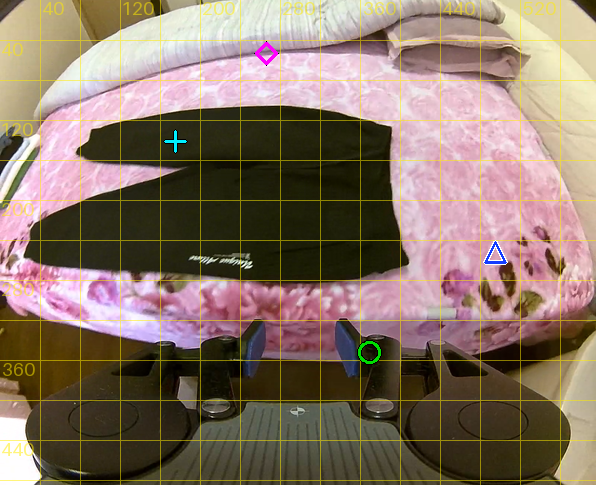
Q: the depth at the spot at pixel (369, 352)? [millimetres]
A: It's roughly 91 millimeters from the lens.
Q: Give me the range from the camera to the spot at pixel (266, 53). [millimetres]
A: Around 730 millimeters.
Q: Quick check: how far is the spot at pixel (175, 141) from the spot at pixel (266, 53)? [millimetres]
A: About 467 millimeters apart.
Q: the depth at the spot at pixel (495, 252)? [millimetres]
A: The depth is 407 millimeters.
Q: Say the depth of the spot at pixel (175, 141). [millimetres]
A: Roughly 566 millimeters.
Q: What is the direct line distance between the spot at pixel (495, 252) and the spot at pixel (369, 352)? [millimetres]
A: Somewhere around 454 millimeters.
